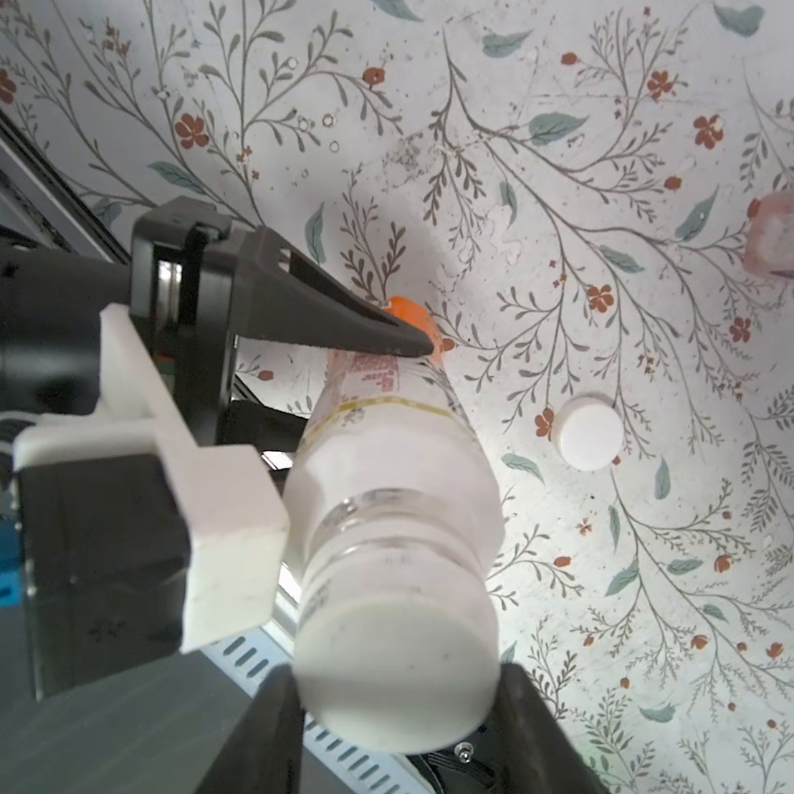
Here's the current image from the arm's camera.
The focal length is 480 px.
Aligning with the white cap at (395,673). Lateral correction? Vertical correction (cm)? Answer: left 0.1 cm, up 1.1 cm
Break down the path from the hand to the orange bottle at (388,484) into its three gripper-frame parts. Answer in cm. Answer: left 0.3 cm, up 2.8 cm, forward 2.8 cm
Along the direction of approach, how far does the spare cap at (582,431) lie ahead of the tips (cm)? Answer: roughly 18.9 cm
In this picture, the spare cap at (582,431) is left of the gripper or right? Answer: right
